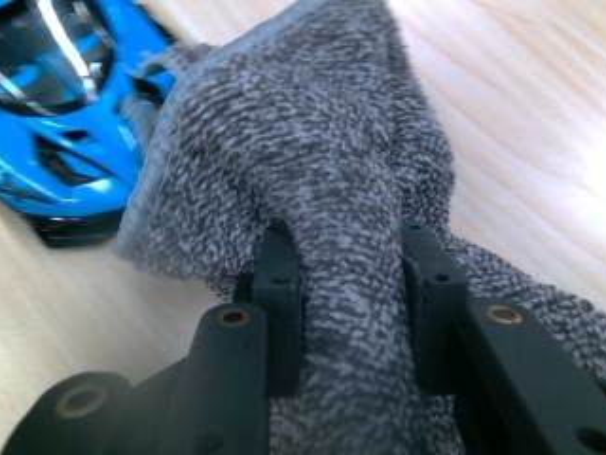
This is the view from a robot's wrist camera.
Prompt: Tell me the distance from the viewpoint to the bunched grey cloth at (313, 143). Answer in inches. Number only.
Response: 3.3

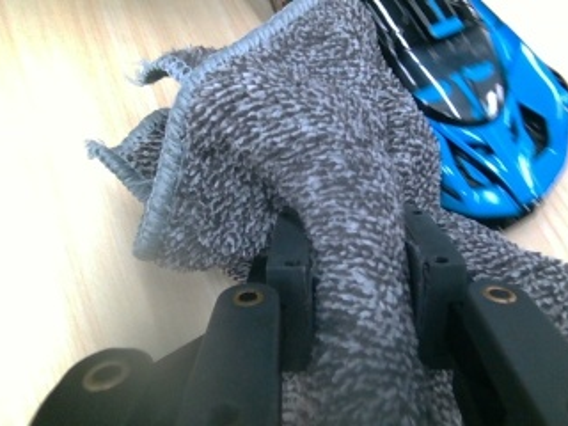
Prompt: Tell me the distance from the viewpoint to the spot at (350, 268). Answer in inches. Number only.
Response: 3.0

